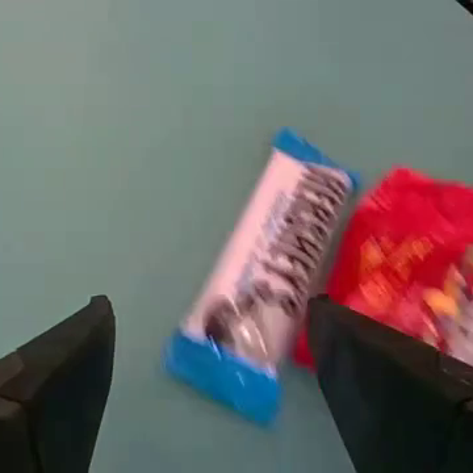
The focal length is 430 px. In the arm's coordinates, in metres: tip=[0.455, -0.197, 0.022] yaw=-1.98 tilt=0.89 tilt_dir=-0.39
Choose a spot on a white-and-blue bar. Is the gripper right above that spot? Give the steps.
White-and-blue bar: pixel (268, 268)
Spot straight below the gripper: (211, 328)
Gap right in the picture ≈ 0.017 m
Gap up in the picture ≈ 0.017 m
Picture right, in the arm's axes = (cos(yaw), sin(yaw)) = (cos(-1.98), sin(-1.98)) = (-0.398, -0.917)
Picture up, in the arm's axes = (-sin(yaw), cos(yaw)) = (0.917, -0.398)
Move = gap right · picture right + gap up · picture up = 0.017 · (-0.398, -0.917) + 0.017 · (0.917, -0.398) = (0.009, -0.022) m
Target = tip + move = (0.455, -0.197) + (0.009, -0.022) = (0.464, -0.219) m
Distance to move = √(0.009² + (-0.022)²) = 0.024 m
Lined up (within 0.02 m)? 0.024 ≥ 0.02, so no
